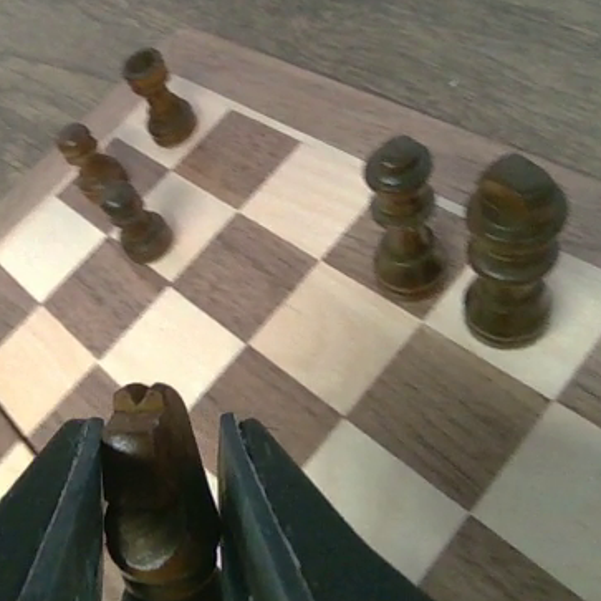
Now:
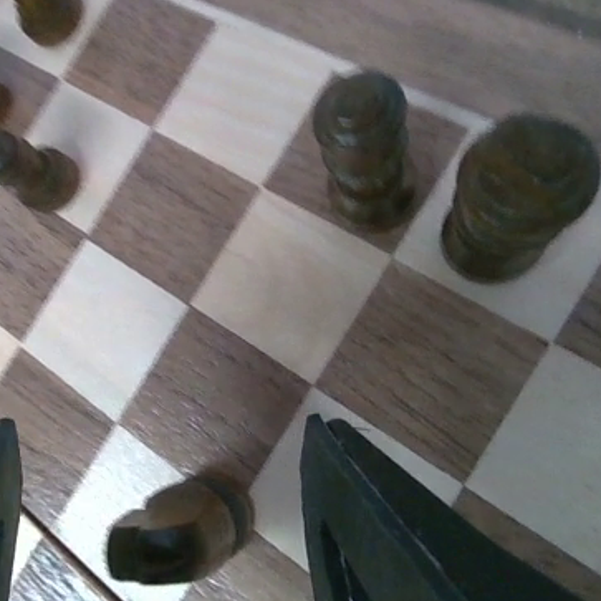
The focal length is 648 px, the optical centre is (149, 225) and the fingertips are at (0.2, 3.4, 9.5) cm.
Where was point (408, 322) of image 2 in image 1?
[431, 373]
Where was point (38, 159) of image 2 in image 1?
[145, 215]
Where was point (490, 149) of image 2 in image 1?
[487, 179]
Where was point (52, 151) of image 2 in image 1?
[155, 214]
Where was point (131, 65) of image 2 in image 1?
[228, 165]
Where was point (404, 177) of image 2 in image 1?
[434, 250]
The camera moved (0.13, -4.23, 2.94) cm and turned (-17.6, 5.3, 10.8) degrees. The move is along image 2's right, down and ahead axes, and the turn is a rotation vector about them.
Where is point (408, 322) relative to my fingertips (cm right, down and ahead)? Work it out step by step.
In image 1: (431, 373)
Lens distortion: small
With the camera's turn undone = (431, 373) rotated by (17.6, -5.3, -10.8) degrees = (363, 123)
Parallax in y = 123 − 322 = -199 px
Pixels from centre = 123 − 225 = -102 px
Depth = (focal length × move down − pixels from centre × move ahead) ÷ parallax = (648 × (-4.23) − (-102) × 2.94) ÷ (-199) = (-2741.04 − (-299.88)) ÷ (-199) = -2441.16 ÷ (-199) = 12.3 cm
Right of the camera = (x − centre x) × depth ÷ focal length = (408 − 149) × 12.3 ÷ 648 = 4.9 cm
Down from the camera = (y − centre y) × depth ÷ focal length = (322 − 225) × 12.3 ÷ 648 = 1.8 cm
From the fingertips = (right, down, depth) − fingertips = (4.9, 1.8, 12.3) − (0.2, 3.4, 9.5) = (4.7, -1.6, 2.8) cm
If I closed now, would that point be between the fingertips? no
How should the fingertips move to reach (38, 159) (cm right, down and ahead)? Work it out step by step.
In image 1: (145, 215)
Lens distortion: small
With the camera's turn undone = (145, 215) rotated by (17.6, -5.3, -10.8) degrees = (61, 16)
Parallax in y = 16 − 159 = -143 px
Pixels from centre = 16 − 225 = -209 px
Depth = (focal length × move down − pixels from centre × move ahead) ÷ parallax = (648 × (-4.23) − (-209) × 2.94) ÷ (-143) = (-2741.04 − (-614.46)) ÷ (-143) = -2126.58 ÷ (-143) = 14.9 cm
Right of the camera = (x − centre x) × depth ÷ focal length = (38 − 149) × 14.9 ÷ 648 = -2.6 cm
Down from the camera = (y − centre y) × depth ÷ focal length = (159 − 225) × 14.9 ÷ 648 = -1.5 cm
From the fingertips = (right, down, depth) − fingertips = (-2.6, -1.5, 14.9) − (0.2, 3.4, 9.5) = (-2.8, -4.9, 5.4) cm
If I closed now, would that point be between the fingertips? no
